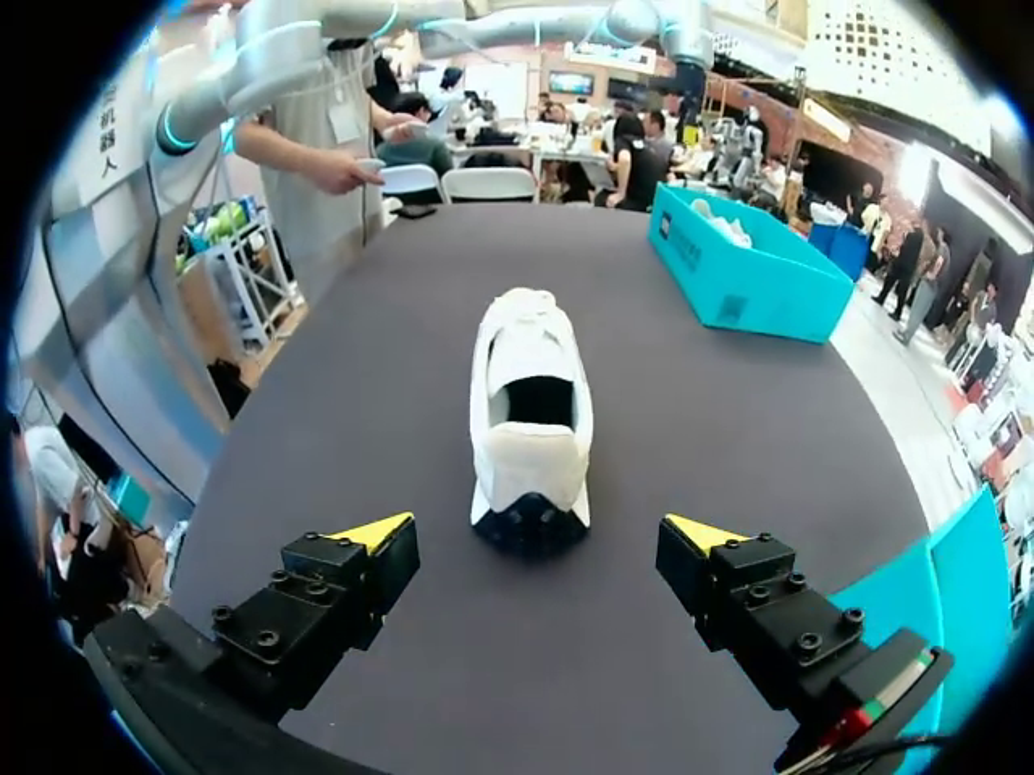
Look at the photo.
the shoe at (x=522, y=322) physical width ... 0.082 meters
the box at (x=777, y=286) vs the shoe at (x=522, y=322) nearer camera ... The shoe
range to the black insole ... 0.286 meters
